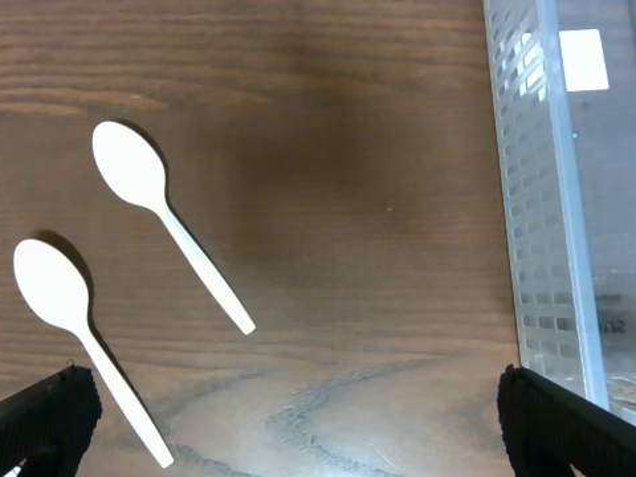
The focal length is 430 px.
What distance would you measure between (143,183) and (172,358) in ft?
0.388

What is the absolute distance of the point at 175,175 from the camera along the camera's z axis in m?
0.291

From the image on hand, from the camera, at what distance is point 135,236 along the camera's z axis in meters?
0.283

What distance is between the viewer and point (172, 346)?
27.4 cm

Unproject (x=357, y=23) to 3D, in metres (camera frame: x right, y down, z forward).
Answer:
(0.028, -0.155, 0.312)

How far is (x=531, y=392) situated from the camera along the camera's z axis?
8.5 centimetres

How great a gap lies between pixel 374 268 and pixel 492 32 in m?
0.184

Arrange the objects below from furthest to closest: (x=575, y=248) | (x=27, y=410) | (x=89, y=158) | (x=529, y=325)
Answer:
(x=89, y=158) > (x=529, y=325) > (x=575, y=248) > (x=27, y=410)

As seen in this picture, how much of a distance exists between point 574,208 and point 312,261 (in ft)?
0.490

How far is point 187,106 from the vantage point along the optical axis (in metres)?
0.298

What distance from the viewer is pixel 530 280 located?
0.259m

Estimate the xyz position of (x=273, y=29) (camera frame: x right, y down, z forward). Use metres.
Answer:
(-0.033, -0.151, 0.309)

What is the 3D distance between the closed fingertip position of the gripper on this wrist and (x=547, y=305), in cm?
19.0

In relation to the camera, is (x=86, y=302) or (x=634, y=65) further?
(x=634, y=65)

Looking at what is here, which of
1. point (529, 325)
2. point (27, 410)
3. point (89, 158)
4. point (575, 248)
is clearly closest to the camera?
point (27, 410)

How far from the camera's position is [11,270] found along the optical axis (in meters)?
0.277

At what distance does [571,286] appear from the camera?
0.206 meters

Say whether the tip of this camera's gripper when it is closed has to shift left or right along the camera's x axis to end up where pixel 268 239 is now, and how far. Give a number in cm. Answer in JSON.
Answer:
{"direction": "left", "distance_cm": 2.7}

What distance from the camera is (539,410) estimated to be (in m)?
0.081

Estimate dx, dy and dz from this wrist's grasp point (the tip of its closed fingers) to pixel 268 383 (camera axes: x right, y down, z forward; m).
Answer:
(-0.026, 0.059, 0.178)

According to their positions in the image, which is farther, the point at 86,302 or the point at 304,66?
the point at 304,66

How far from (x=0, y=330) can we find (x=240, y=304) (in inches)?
6.35

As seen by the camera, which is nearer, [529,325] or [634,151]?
[529,325]

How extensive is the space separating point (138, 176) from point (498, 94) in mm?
251

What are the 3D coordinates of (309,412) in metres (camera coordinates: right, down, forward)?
(-0.006, 0.110, 0.271)

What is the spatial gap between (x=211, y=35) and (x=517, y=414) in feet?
1.010

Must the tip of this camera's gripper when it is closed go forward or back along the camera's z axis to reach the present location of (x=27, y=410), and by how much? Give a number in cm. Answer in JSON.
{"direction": "back", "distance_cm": 2.5}
